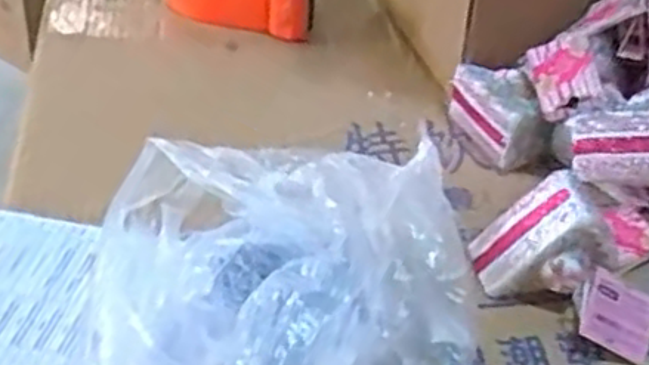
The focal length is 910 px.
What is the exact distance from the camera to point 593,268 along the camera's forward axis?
1.848 ft

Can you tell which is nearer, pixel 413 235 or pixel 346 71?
pixel 413 235

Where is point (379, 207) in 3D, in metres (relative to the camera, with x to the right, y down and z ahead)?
(0.033, 0.015, 0.551)

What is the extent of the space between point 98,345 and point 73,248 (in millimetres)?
86

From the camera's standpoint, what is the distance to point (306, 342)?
0.456 meters

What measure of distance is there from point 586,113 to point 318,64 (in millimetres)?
256

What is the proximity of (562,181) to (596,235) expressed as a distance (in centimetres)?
4.3

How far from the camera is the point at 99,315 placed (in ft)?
1.774

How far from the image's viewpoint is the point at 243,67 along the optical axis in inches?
32.11

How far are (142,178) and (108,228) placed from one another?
1.53 inches

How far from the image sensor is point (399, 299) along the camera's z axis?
1.649 feet

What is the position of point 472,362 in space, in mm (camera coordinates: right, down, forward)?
(88, 108, 536)

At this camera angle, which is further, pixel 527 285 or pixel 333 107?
pixel 333 107

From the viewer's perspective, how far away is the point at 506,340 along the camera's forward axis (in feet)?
1.810

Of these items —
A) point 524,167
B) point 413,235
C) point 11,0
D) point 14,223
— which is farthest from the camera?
point 11,0

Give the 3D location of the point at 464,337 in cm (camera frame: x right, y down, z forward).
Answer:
(8.4, 9.3, 53.9)

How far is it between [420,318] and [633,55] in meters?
0.294

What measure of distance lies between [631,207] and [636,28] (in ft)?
0.443

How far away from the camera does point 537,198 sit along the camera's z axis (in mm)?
586

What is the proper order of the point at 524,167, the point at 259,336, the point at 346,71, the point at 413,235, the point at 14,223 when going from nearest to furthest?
the point at 259,336, the point at 413,235, the point at 14,223, the point at 524,167, the point at 346,71

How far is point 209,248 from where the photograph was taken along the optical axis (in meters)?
0.528

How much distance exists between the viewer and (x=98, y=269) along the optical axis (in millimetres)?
574
